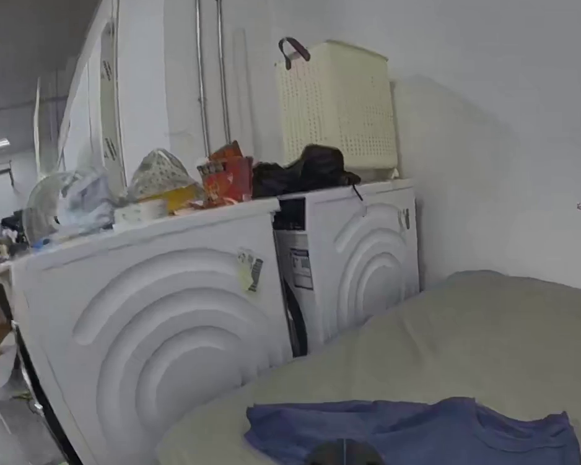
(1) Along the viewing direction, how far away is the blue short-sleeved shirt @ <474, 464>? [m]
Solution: 0.333 metres
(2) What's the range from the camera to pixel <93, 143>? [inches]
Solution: 97.0 inches
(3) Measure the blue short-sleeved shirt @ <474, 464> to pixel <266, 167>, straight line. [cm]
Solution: 96.4 centimetres
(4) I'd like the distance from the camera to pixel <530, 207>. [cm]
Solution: 101.1 centimetres
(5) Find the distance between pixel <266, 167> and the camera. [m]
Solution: 1.100 metres
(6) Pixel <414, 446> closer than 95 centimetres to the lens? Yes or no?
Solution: Yes
